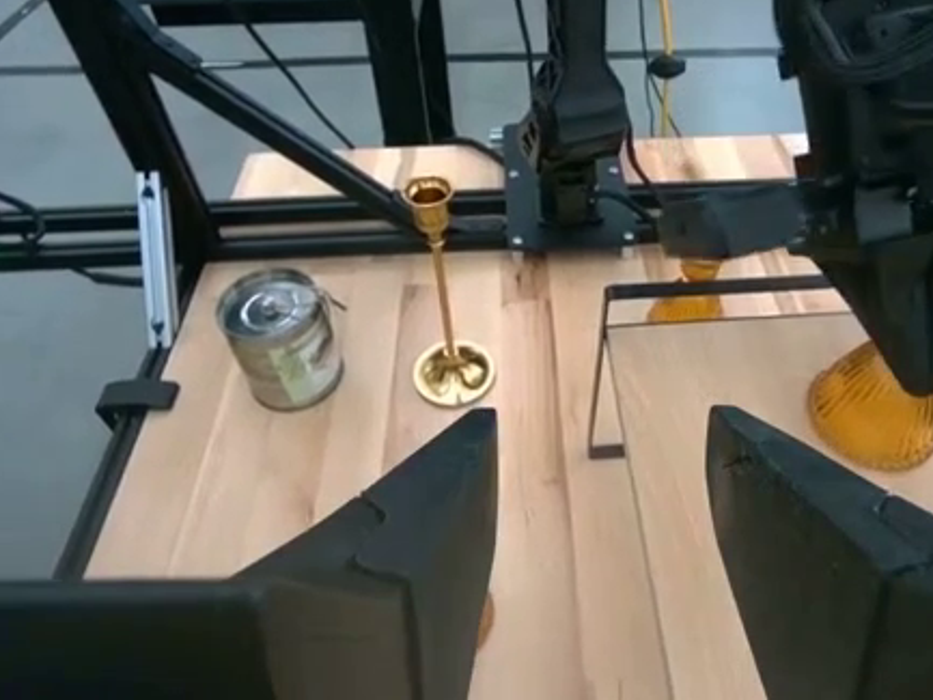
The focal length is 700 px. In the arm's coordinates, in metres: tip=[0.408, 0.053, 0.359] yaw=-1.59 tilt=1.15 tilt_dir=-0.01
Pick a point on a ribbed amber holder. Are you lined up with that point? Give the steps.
Ribbed amber holder: pixel (880, 423)
Going straight down, the gripper lands: below the image
Offset right in the image ≈ 0.167 m
Offset up in the image ≈ 0.159 m
Image right, in the arm's axes = (cos(yaw), sin(yaw)) = (cos(-1.59), sin(-1.59)) = (-0.019, -1.000)
Image up, in the arm's axes = (-sin(yaw), cos(yaw)) = (1.000, -0.019)
Move = offset right * image right + offset up * image up = 0.167 * (-0.019, -1.000) + 0.159 * (1.000, -0.019) = (0.156, -0.170) m
Target = tip + move = (0.408, 0.053) + (0.156, -0.170) = (0.564, -0.117) m
Distance to move = sqrt(0.156^2 + (-0.170)^2) = 0.231 m
Lined up (within 0.02 m)? 0.231 >= 0.02, so no
